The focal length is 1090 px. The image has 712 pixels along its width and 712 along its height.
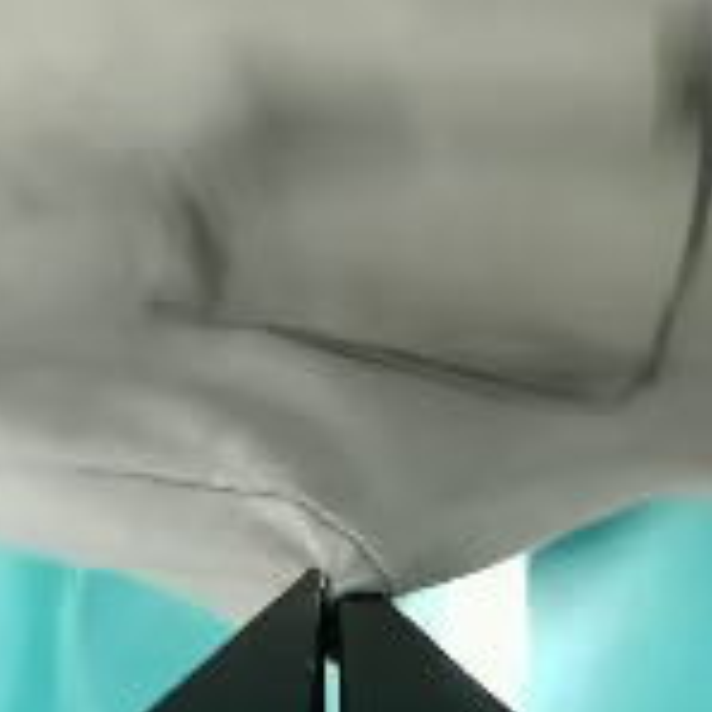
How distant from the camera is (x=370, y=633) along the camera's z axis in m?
0.137

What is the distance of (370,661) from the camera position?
0.422 ft

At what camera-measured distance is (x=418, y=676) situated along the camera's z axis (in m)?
0.124

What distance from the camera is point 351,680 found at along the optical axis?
127 mm

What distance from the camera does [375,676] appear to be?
12.4 centimetres

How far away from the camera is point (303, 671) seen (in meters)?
0.127
